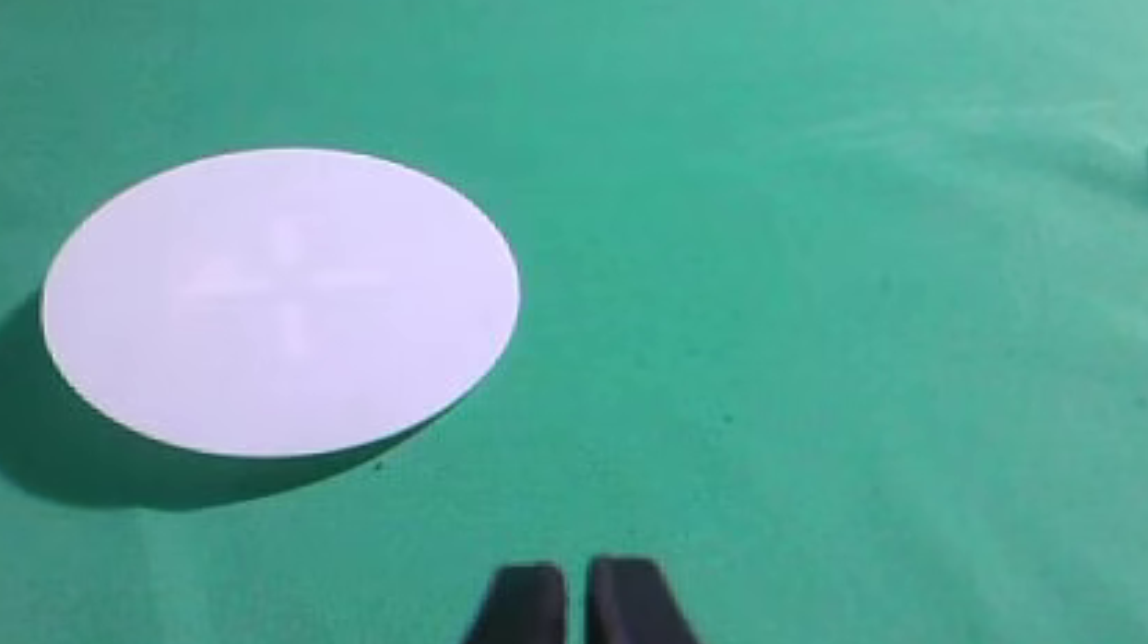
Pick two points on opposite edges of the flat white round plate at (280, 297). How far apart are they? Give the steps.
Actual span ≈ 11.7 cm
Edge pixels: (42, 302), (518, 302)
Span in pixels = 518 - 42 = 476 px
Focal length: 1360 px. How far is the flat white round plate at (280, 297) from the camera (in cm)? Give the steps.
Depth = focal length * actual span / span in pixels = 1360 * 11.7 / 476 = 33.4 cm
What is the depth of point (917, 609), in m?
0.265
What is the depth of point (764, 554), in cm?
27.8
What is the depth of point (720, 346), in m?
0.329
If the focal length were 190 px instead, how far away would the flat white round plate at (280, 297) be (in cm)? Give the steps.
Depth = focal length * actual span / span in pixels = 190 * 11.7 / 476 = 4.7 cm
